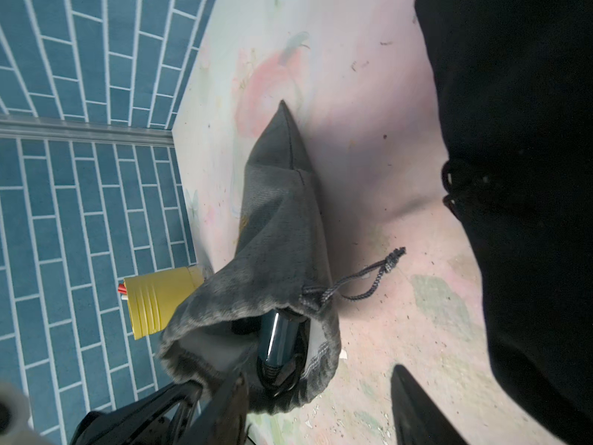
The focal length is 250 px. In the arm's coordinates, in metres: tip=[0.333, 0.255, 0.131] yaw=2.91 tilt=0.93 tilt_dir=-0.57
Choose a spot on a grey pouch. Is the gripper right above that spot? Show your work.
Grey pouch: at (276, 276)
Spot straight below the gripper: (454, 292)
Gap right in the picture ≈ -0.068 m
Gap up in the picture ≈ 0.012 m
Picture right, in the arm's axes = (cos(yaw), sin(yaw)) = (cos(2.91), sin(2.91)) = (-0.973, 0.230)
Picture up, in the arm's axes = (-sin(yaw), cos(yaw)) = (-0.230, -0.973)
Move = gap right * picture right + gap up * picture up = -0.068 * (-0.973, 0.230) + 0.012 * (-0.230, -0.973) = (0.063, -0.027) m
Goal = tip + move = (0.333, 0.255) + (0.063, -0.027) = (0.396, 0.228) m
Distance to move = sqrt(0.063^2 + (-0.027)^2) = 0.069 m
Lined up (within 0.02 m)? 0.069 >= 0.02, so no
